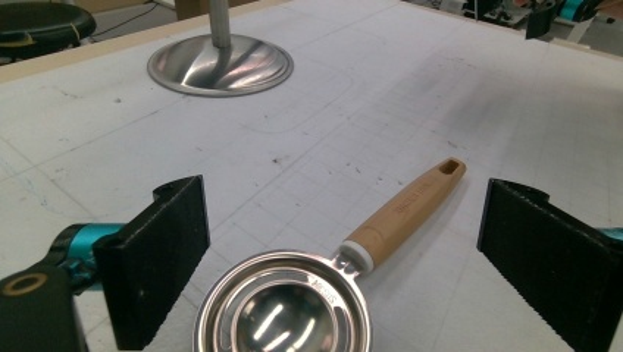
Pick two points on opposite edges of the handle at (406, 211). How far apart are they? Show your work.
Physical span ~ 2.0 cm
Edges: (393, 198), (418, 224)
Span in pixels = sqrt((418 - 393)**2 + (224 - 198)**2) = 36 px
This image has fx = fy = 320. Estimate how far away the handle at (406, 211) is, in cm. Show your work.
Distance = focal length * physical span / span in pixels = 320 * 2.0 / 36 = 17.8 cm
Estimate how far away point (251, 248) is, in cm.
16.9
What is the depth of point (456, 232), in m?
0.19
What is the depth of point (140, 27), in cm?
203.9
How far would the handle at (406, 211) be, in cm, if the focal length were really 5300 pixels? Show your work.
Distance = focal length * physical span / span in pixels = 5300 * 2.0 / 36 = 294.4 cm
